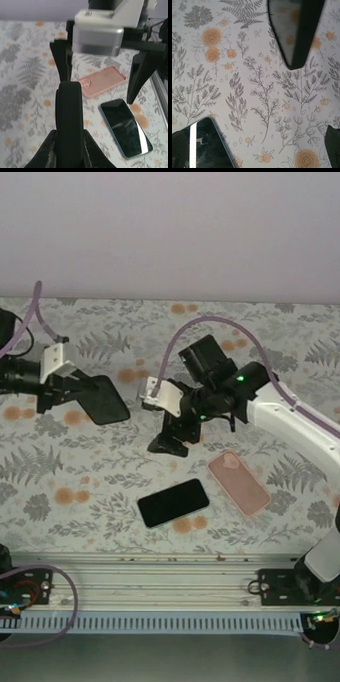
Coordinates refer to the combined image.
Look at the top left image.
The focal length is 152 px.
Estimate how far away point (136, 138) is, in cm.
35.2
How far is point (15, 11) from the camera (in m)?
0.764
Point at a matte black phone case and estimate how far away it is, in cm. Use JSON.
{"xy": [68, 119], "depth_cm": 7.2}
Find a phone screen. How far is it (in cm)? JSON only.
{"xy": [125, 127], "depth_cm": 36.7}
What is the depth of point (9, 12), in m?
0.774
